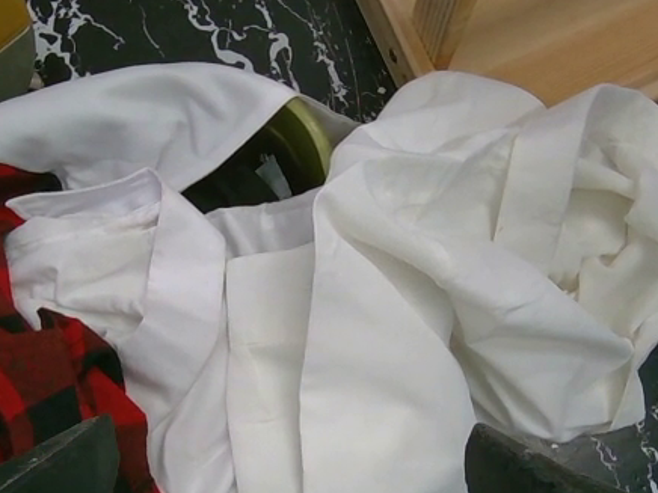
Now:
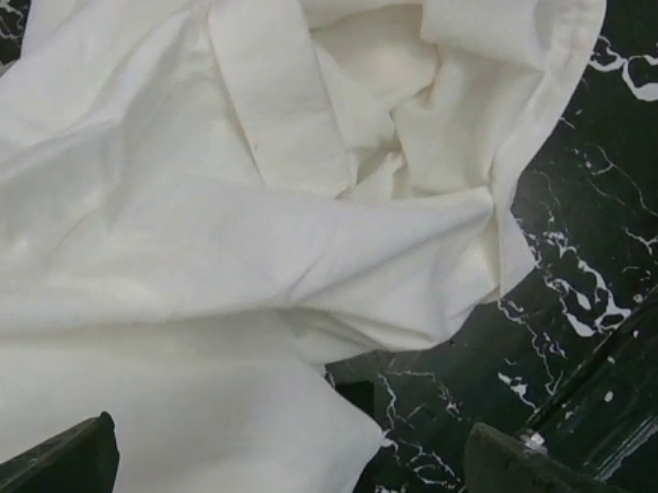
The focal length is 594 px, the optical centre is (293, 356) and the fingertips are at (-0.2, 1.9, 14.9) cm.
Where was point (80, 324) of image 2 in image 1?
[400, 257]
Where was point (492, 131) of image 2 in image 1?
[648, 304]
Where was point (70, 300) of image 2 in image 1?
[409, 235]
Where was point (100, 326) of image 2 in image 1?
[406, 266]
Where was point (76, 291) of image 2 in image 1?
[409, 233]
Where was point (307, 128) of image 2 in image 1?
[538, 232]
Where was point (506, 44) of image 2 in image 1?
out of view
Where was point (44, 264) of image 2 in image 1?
[393, 213]
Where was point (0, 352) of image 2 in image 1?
[353, 244]
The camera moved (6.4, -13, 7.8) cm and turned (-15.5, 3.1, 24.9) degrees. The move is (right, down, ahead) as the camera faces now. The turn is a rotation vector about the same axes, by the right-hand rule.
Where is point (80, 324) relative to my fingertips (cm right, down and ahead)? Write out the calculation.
Same point in image 1: (400, 257)
Lens distortion: small
With the camera's turn undone = (400, 257) rotated by (15.5, -3.1, -24.9) degrees = (284, 52)
Shift in y = 52 − 324 = -272 px
Pixels from centre = 52 − 356 = -304 px
Depth = (focal length × move down − pixels from centre × move ahead) ÷ shift = (594 × (-13) − (-304) × 7.8) ÷ (-272) = (-7722 − (-2371.2)) ÷ (-272) = -5350.8 ÷ (-272) = 19.7 cm
Right of the camera = (x − centre x) × depth ÷ focal length = (80 − 293) × 19.7 ÷ 594 = -7.1 cm
Down from the camera = (y − centre y) × depth ÷ focal length = (324 − 356) × 19.7 ÷ 594 = -1.1 cm
Offset = (right, down, depth) − fingertips = (-7.1, -1.1, 19.7) − (-0.2, 1.9, 14.9) = (-6.9, -3.0, 4.8) cm
Between the fingers? no
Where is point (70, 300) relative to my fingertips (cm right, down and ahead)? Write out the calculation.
Same point in image 1: (409, 235)
Lens distortion: small
With the camera's turn undone = (409, 235) rotated by (15.5, -3.1, -24.9) degrees = (283, 24)
Shift in y = 24 − 300 = -276 px
Pixels from centre = 24 − 356 = -332 px
Depth = (focal length × move down − pixels from centre × move ahead) ÷ shift = (594 × (-13) − (-332) × 7.8) ÷ (-276) = (-7722 − (-2589.6)) ÷ (-276) = -5132.4 ÷ (-276) = 18.6 cm
Right of the camera = (x − centre x) × depth ÷ focal length = (70 − 293) × 18.6 ÷ 594 = -7.0 cm
Down from the camera = (y − centre y) × depth ÷ focal length = (300 − 356) × 18.6 ÷ 594 = -1.8 cm
Offset = (right, down, depth) − fingertips = (-7.0, -1.8, 18.6) − (-0.2, 1.9, 14.9) = (-6.8, -3.7, 3.7) cm
Between the fingers? no
